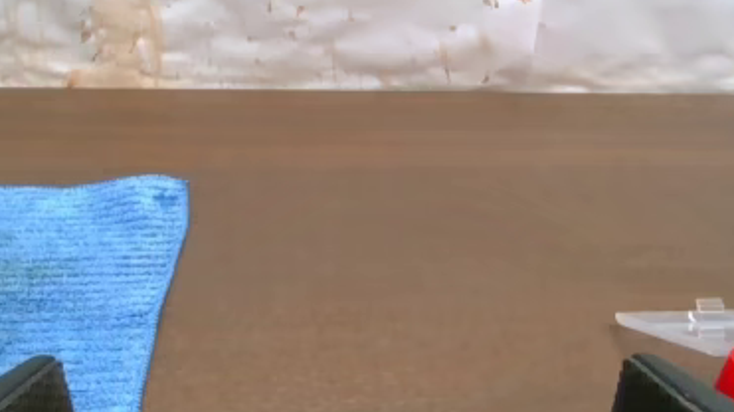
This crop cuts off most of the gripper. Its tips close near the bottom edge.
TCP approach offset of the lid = 214 millimeters
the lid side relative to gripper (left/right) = Right
